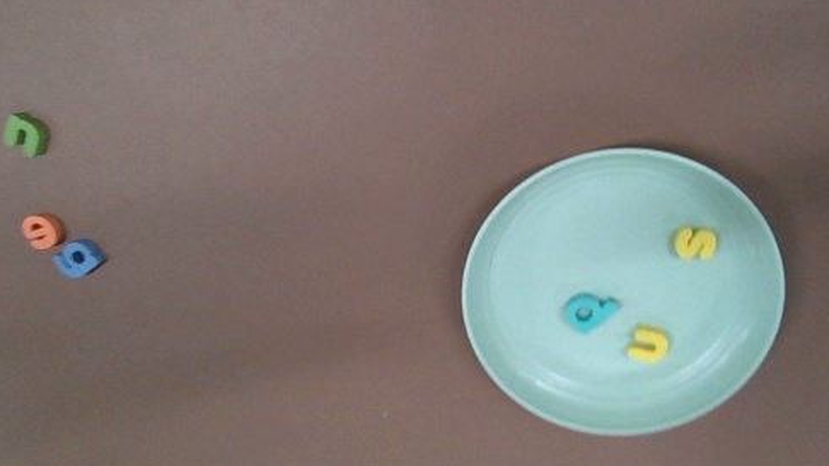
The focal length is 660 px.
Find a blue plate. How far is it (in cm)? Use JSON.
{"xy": [591, 224], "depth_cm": 41.8}
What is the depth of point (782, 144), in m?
0.385
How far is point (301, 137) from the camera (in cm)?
42.7
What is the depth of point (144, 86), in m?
0.429
